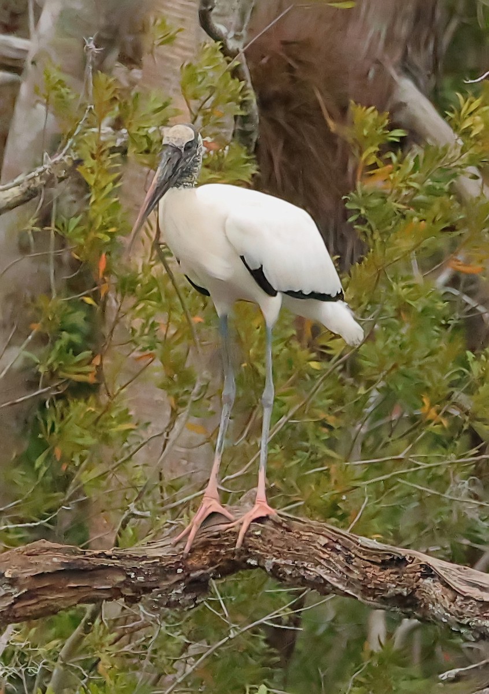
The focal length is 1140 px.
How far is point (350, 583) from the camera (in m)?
2.179
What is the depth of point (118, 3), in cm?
331.8
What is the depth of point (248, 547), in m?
2.268
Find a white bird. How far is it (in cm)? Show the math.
Location: (243, 270)
Opposite edges: (191, 125), (270, 513)
Apparent size = sqrt((270 - 191)**2 + (513 - 125)**2) = 396 px
Physical size ~ 80.0 cm
Distance = focal length * physical size / apparent size = 1140 * 80.0 / 396 = 230.3 cm
